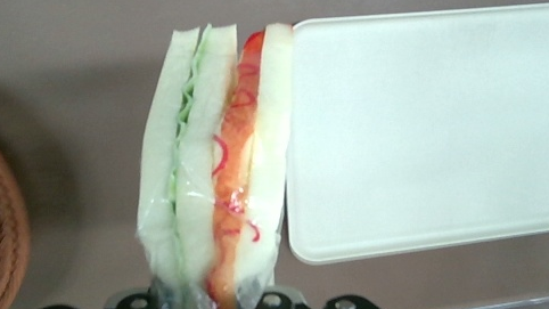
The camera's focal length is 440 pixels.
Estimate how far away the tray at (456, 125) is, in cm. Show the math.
Actual size: about 27.3 cm
Edges: (449, 10), (465, 243)
Size in pixels = sqrt((465 - 449)^2 + (243 - 10)^2) = 234 px
Depth = focal length * actual size / size in pixels = 440 * 27.3 / 234 = 51.3 cm
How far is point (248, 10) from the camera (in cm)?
43.0
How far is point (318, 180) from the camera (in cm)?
48.1
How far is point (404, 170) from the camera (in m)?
0.493
